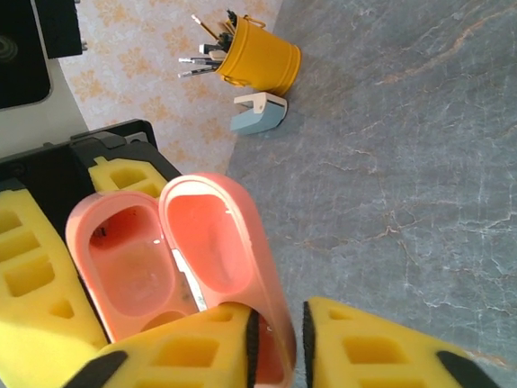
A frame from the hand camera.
Moving the yellow cup toward the coral-pink charging case at (x=123, y=237): is that a move to the left or to the right in this view? -> left
For the yellow cup to reach the coral-pink charging case at (x=123, y=237), which depth direction relative to the camera is needed: farther or closer? -> closer
Quick one: in the image, is the coral-pink charging case at (x=123, y=237) down or up from the yellow cup? -> down
Is the yellow cup over 7 centimetres across? Yes or no? -> Yes.
